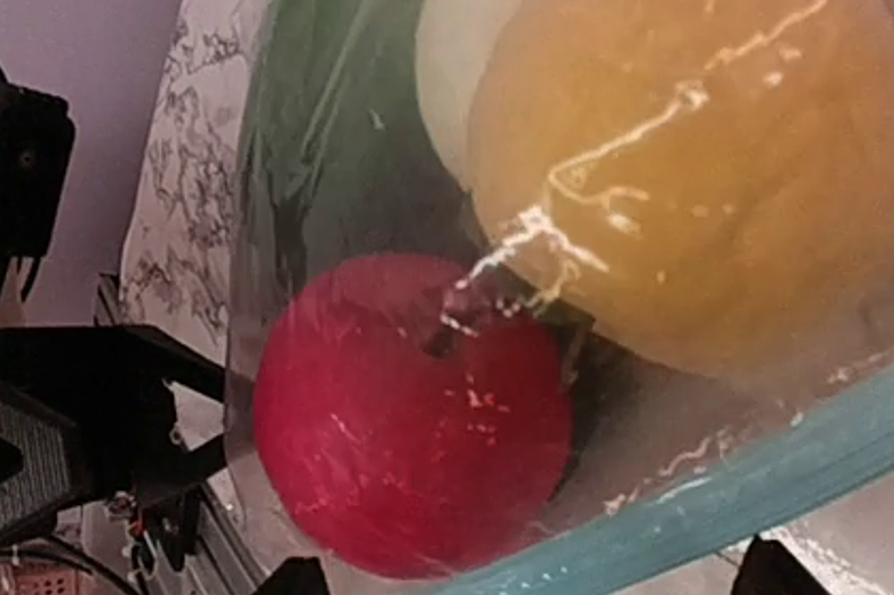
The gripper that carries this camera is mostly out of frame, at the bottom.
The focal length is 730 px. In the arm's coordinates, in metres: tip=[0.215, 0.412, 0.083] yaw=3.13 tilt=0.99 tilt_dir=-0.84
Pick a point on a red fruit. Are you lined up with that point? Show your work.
Red fruit: pixel (413, 449)
Going straight down, the gripper lands at: (769, 503)
Gap right in the image ~ -0.043 m
Gap up in the image ~ 0.016 m
Image right, in the arm's axes = (cos(yaw), sin(yaw)) = (cos(3.13), sin(3.13)) = (-1.000, 0.012)
Image up, in the arm's axes = (-sin(yaw), cos(yaw)) = (-0.012, -1.000)
Move = gap right * image right + gap up * image up = -0.043 * (-1.000, 0.012) + 0.016 * (-0.012, -1.000) = (0.043, -0.017) m
Target = tip + move = (0.215, 0.412) + (0.043, -0.017) = (0.258, 0.395) m
Length of the move = sqrt(0.043**2 + (-0.017)**2) = 0.046 m
Lined up (within 0.02 m)? 0.046 >= 0.02, so no
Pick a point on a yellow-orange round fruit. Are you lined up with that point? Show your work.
Yellow-orange round fruit: pixel (695, 134)
Going straight down, the gripper lands at: (769, 503)
Gap right in the image ~ 0.015 m (measured in the arm's xy plane; from this camera angle, the point appears left of the landing spot)
Gap up in the image ~ 0.065 m
Image right, in the arm's axes = (cos(yaw), sin(yaw)) = (cos(3.13), sin(3.13)) = (-1.000, 0.012)
Image up, in the arm's axes = (-sin(yaw), cos(yaw)) = (-0.012, -1.000)
Move = gap right * image right + gap up * image up = 0.015 * (-1.000, 0.012) + 0.065 * (-0.012, -1.000) = (-0.016, -0.065) m
Target = tip + move = (0.215, 0.412) + (-0.016, -0.065) = (0.199, 0.347) m
Length of the move = sqrt((-0.016)**2 + (-0.065)**2) = 0.067 m
Lined up (within 0.02 m)? 0.067 >= 0.02, so no
